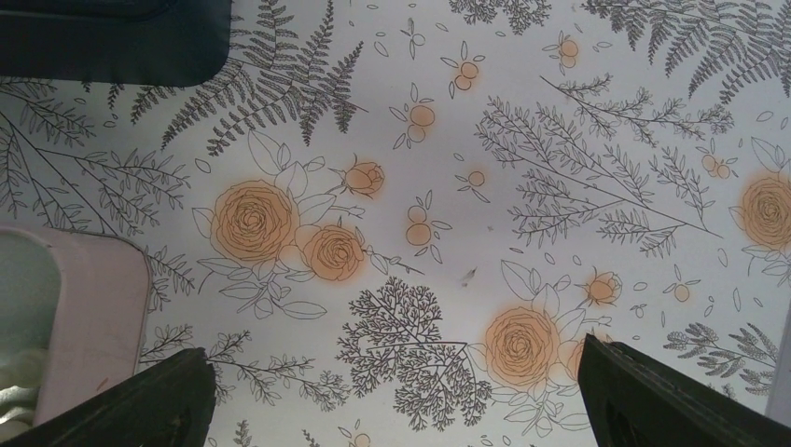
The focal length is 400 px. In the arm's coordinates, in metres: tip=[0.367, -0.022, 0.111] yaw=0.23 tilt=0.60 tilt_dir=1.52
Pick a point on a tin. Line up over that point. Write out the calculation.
Tin: pixel (84, 307)
Where the gripper would land: (369, 324)
Offset right in the image: about -0.101 m
Offset up in the image: about 0.012 m
Image right, in the arm's axes = (cos(yaw), sin(yaw)) = (cos(0.23), sin(0.23)) = (0.974, 0.228)
Image up, in the arm's axes = (-sin(yaw), cos(yaw)) = (-0.228, 0.974)
Move = offset right * image right + offset up * image up = -0.101 * (0.974, 0.228) + 0.012 * (-0.228, 0.974) = (-0.101, -0.011) m
Target = tip + move = (0.367, -0.022) + (-0.101, -0.011) = (0.266, -0.033) m
Distance to move = sqrt((-0.101)^2 + (-0.011)^2) = 0.102 m
Lined up before the move (within 0.02 m)? 0.102 >= 0.02, so no
